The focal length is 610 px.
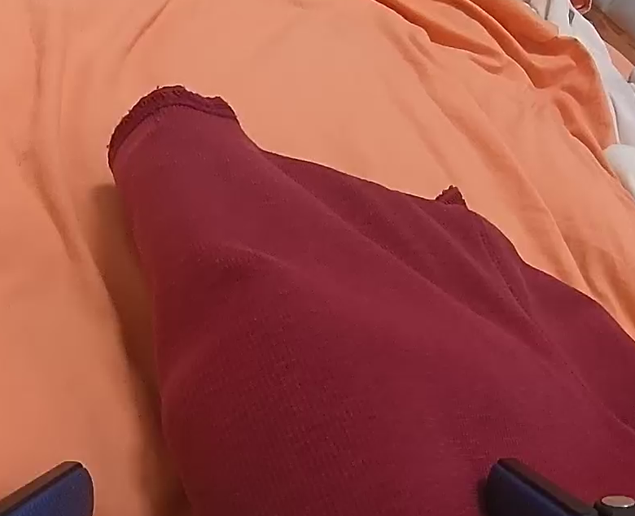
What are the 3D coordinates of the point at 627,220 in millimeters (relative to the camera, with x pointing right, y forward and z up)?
(288, 517, 40)

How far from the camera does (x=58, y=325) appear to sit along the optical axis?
18.9 centimetres

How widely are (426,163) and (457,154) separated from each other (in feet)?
0.197

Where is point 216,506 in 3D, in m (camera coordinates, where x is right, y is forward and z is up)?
(-0.025, 0.145, -0.063)

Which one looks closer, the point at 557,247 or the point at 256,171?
the point at 256,171

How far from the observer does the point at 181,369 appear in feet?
0.525

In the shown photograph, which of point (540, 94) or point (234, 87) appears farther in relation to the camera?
point (540, 94)

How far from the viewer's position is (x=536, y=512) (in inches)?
4.51

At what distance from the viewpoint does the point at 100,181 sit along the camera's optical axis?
243 millimetres

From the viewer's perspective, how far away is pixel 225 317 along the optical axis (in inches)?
6.32

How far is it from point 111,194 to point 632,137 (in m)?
0.768

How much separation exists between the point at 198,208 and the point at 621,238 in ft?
1.398

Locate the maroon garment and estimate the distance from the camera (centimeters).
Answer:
(324,371), 15.1 centimeters

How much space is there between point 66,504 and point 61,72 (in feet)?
0.744

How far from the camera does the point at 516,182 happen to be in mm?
479

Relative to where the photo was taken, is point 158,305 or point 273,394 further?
point 158,305

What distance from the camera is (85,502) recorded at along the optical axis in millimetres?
133

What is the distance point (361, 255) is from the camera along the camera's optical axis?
0.193 m
